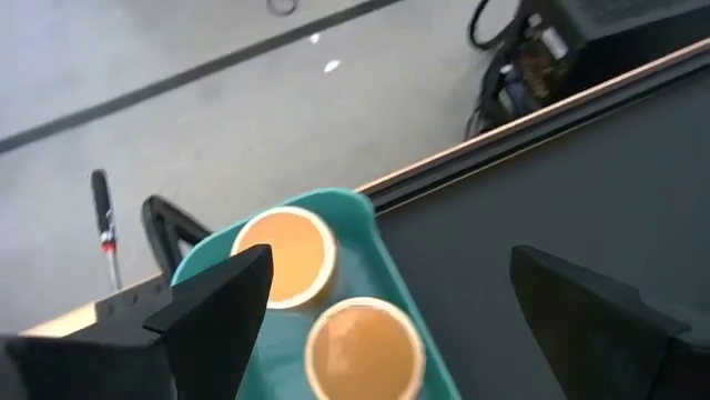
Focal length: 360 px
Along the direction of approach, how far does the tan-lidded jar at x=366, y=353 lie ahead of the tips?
The gripper's remaining advance to be level with the tan-lidded jar at x=366, y=353 is 4.8 cm.
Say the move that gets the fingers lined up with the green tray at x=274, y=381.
In the wrist camera view, aligning the jaws with the green tray at x=274, y=381 takes a move of 7.6 cm left and 17.0 cm down.
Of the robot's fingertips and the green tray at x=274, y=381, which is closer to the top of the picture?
The robot's fingertips are nearer the top of the picture than the green tray at x=274, y=381.
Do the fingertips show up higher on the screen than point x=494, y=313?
Yes.
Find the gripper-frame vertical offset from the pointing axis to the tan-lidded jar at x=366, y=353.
In the gripper frame, the vertical correction needed to align with the tan-lidded jar at x=366, y=353 is 7.7 cm down.
